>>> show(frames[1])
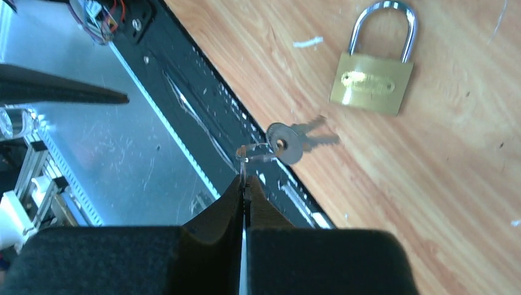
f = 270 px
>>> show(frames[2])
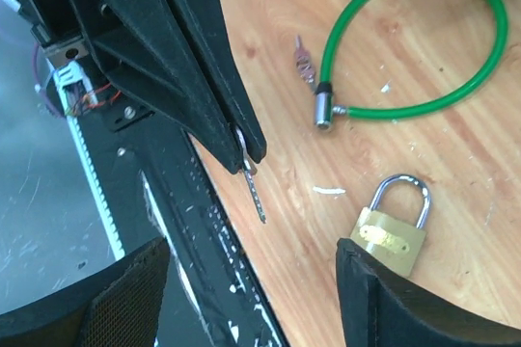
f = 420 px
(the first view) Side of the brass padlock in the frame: right.
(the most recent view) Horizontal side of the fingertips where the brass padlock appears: right
